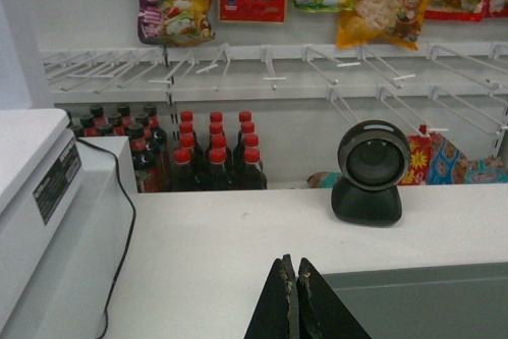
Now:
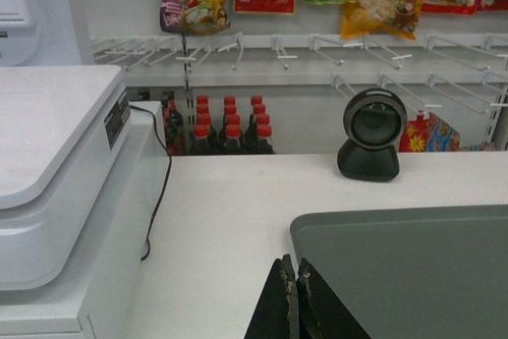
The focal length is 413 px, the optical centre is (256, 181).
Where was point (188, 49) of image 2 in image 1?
[171, 61]
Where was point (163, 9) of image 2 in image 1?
[141, 19]
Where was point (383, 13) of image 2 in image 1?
[382, 22]
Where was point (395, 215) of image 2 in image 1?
[397, 275]
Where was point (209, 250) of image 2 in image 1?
[177, 326]
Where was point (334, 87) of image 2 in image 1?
[329, 100]
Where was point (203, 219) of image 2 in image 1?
[173, 280]
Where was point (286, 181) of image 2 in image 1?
[272, 226]
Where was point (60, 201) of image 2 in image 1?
out of view
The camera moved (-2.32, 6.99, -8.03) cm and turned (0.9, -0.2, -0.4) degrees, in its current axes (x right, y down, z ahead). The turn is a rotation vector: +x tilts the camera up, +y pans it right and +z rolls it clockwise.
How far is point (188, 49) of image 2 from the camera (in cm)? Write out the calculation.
In image 1: (171, 61)
Lens distortion: small
With the camera's turn undone = (171, 61) rotated by (-0.9, 0.2, 0.4) degrees = (174, 68)
Disparity in y = 68 - 49 = 19 px
Pixels from centre = 68 - 181 = -113 px
Depth = (focal length * move down - pixels from centre * move ahead) / disparity = (413 * 6.99 - (-113) * (-8.03)) / 19 = (2886.87 - 907.39) / 19 = 1979.48 / 19 = 104.2 cm
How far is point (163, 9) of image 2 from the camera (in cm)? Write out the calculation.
In image 1: (141, 19)
Lens distortion: small
With the camera's turn undone = (141, 19) rotated by (-0.9, 0.2, 0.4) degrees = (144, 26)
Disparity in x = 144 - 163 = -19 px
Pixels from centre = 144 - 256 = -112 px
Depth = (focal length * move right - pixels from centre * move ahead) / disparity = (413 * (-2.32) - (-112) * (-8.03)) / (-19) = (-958.16 - 899.36) / (-19) = -1857.52 / (-19) = 97.8 cm
